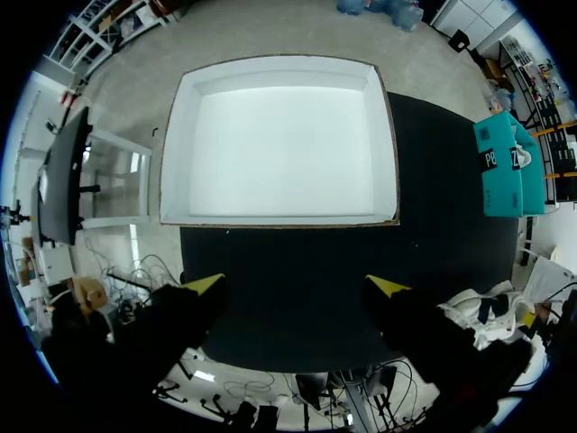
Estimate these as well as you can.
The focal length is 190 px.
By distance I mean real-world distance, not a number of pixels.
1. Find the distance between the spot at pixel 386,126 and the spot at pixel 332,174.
Somewhere around 13.7 centimetres.
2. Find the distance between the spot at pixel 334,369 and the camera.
It's 36.4 centimetres away.
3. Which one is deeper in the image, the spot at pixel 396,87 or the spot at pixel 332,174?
I'd go with the spot at pixel 396,87.
